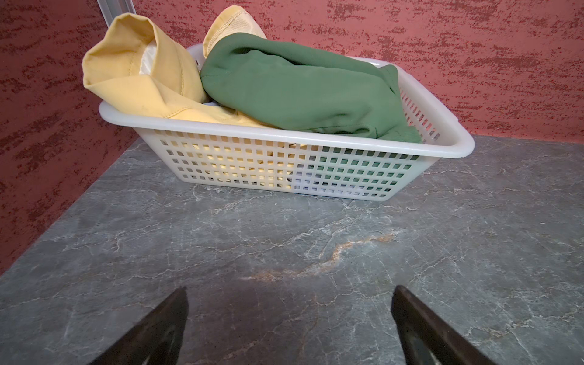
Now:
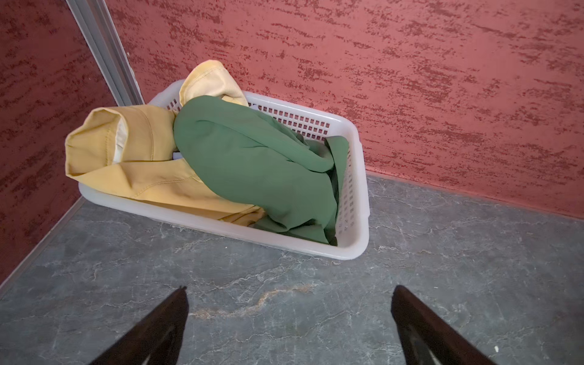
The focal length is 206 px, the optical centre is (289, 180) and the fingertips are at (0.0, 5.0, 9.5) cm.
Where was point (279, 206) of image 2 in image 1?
[353, 108]
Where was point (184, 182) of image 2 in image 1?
[222, 120]
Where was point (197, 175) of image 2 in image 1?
[236, 112]
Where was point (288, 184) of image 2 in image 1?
[351, 86]
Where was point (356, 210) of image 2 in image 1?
[438, 119]
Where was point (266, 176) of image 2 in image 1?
[323, 85]
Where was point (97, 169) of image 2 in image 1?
[123, 77]
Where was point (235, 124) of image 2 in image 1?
[276, 46]
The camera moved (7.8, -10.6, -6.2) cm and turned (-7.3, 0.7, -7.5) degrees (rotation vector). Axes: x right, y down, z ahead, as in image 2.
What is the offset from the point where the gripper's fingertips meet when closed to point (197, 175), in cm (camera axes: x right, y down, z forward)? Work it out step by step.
In image 1: (236, 112)
Lens distortion: small
Without the rotation = (236, 112) rotated by (7.3, -0.7, 7.5) degrees = (242, 74)
Parallax in y = 74 − 175 = -101 px
Pixels from centre = 74 − 180 = -106 px
Depth = (focal length × move down − pixels from centre × move ahead) ÷ parallax = (206 × (-10.6) − (-106) × (-6.2)) ÷ (-101) = (-2183.6 − 657.2) ÷ (-101) = -2840.8 ÷ (-101) = 28.1 cm
Right of the camera = (x − centre x) × depth ÷ focal length = (197 − 289) × 28.1 ÷ 206 = -12.5 cm
Down from the camera = (y − centre y) × depth ÷ focal length = (175 − 180) × 28.1 ÷ 206 = -0.7 cm
Offset = (right, down, depth) − fingertips = (-12.5, -0.7, 28.1) − (0.0, 5.0, 9.5) = (-12.5, -5.7, 18.6) cm
Is that point where the fingertips would close? no
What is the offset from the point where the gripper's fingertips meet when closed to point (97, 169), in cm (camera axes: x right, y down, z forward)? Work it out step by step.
In image 1: (123, 77)
Lens distortion: small
Without the rotation = (123, 77) rotated by (7.3, -0.7, 7.5) degrees = (123, 17)
Parallax in y = 17 − 169 = -152 px
Pixels from centre = 17 − 180 = -163 px
Depth = (focal length × move down − pixels from centre × move ahead) ÷ parallax = (206 × (-10.6) − (-163) × (-6.2)) ÷ (-152) = (-2183.6 − 1010.6) ÷ (-152) = -3194.2 ÷ (-152) = 21.0 cm
Right of the camera = (x − centre x) × depth ÷ focal length = (97 − 289) × 21.0 ÷ 206 = -19.6 cm
Down from the camera = (y − centre y) × depth ÷ focal length = (169 − 180) × 21.0 ÷ 206 = -1.1 cm
Offset = (right, down, depth) − fingertips = (-19.6, -1.1, 21.0) − (0.0, 5.0, 9.5) = (-19.6, -6.1, 11.5) cm
Is that point where the fingertips would close? no
